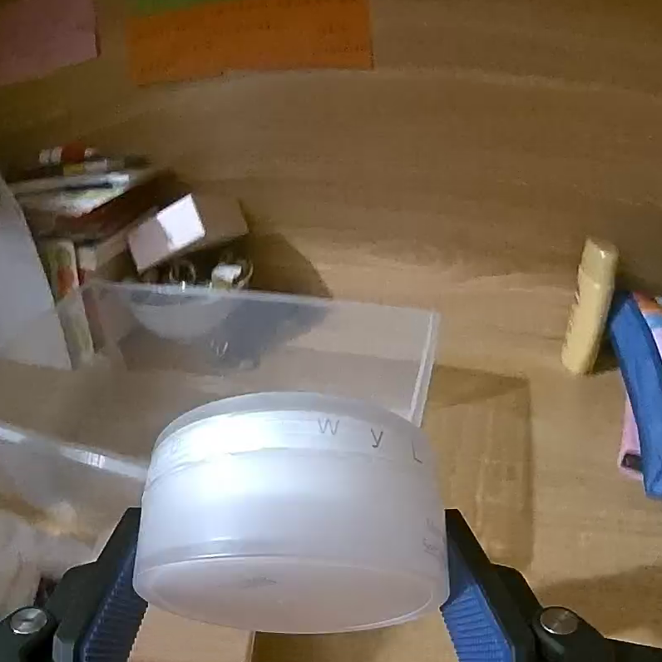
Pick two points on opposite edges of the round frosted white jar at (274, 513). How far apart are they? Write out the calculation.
True size ~ 5.7 cm
Opposite edges: (141, 513), (443, 513)
Apparent size = 443 - 141 = 302 px
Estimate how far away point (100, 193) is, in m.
0.351
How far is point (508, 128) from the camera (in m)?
0.308
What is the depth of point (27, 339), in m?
0.311
